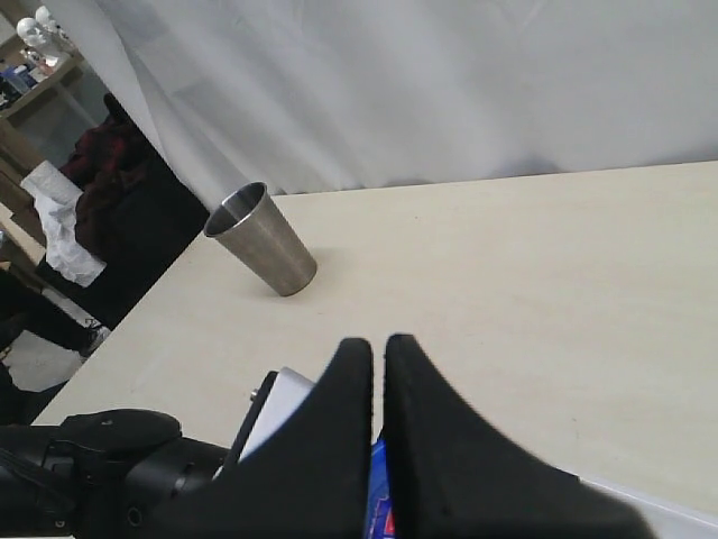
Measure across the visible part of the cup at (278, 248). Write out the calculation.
True size ≈ 14.1 cm
Endpoints: (224, 200), (311, 278)
Size in the image = √((311 - 224)² + (278 - 200)²) = 117 px
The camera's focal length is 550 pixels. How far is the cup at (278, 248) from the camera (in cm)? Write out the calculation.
Depth = focal length × true size / size in the image = 550 × 14.1 / 117 = 66.3 cm
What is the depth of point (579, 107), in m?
0.51
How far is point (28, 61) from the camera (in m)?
3.66
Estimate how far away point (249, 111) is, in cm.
76.5
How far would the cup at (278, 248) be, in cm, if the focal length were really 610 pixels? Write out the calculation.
Depth = focal length × true size / size in the image = 610 × 14.1 / 117 = 73.5 cm
